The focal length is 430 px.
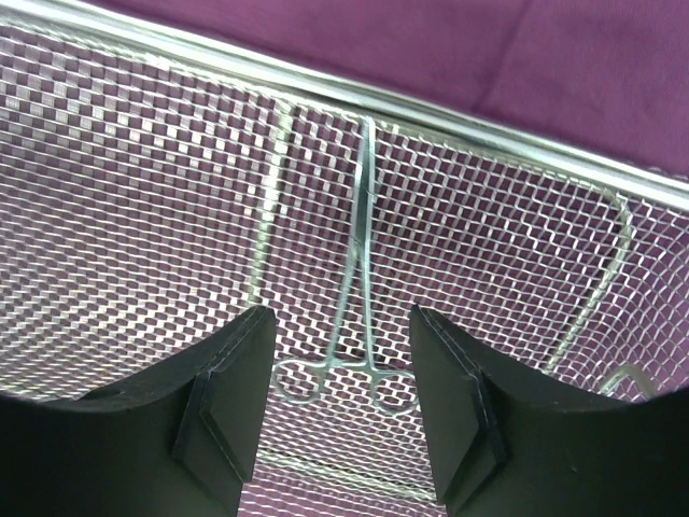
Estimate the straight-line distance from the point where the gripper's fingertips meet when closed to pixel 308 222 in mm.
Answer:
51

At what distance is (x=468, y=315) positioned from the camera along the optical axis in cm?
19.9

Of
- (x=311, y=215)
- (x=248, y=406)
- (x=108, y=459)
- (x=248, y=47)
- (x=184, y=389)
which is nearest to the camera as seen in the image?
(x=108, y=459)

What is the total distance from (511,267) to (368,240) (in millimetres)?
64

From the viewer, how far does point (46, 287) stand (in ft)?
0.716

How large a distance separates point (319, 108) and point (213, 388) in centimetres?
11.6

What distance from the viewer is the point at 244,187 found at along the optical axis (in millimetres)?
182

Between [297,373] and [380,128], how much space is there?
0.439 feet

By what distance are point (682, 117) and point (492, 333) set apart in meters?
0.113

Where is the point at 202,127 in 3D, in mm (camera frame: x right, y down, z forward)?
(-57, -53, 171)

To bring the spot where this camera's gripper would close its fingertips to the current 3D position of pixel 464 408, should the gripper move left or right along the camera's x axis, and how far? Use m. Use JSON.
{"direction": "right", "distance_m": 0.028}

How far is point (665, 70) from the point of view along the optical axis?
0.147 meters

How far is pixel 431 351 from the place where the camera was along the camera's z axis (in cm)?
11.7

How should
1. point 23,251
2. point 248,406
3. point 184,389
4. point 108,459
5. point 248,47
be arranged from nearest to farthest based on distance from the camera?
point 108,459, point 184,389, point 248,406, point 248,47, point 23,251

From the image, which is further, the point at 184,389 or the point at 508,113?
the point at 508,113

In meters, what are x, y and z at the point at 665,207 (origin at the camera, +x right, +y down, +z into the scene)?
(0.126, -0.019, 0.163)

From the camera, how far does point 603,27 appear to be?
0.470ft

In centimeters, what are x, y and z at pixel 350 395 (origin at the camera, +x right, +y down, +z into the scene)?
(0.4, 7.5, 23.0)

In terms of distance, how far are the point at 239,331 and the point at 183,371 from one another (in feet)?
0.092

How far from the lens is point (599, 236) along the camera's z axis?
175 millimetres

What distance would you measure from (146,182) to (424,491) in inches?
9.37

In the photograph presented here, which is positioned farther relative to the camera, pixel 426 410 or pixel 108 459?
pixel 426 410

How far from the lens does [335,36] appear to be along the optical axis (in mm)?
153

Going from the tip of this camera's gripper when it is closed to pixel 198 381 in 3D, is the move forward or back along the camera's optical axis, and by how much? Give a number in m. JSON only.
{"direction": "back", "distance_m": 0.070}

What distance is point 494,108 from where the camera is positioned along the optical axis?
6.22 inches

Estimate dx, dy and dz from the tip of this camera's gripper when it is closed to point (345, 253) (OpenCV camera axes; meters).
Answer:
(0.004, -0.020, 0.041)

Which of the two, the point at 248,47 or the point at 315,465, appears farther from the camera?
the point at 315,465
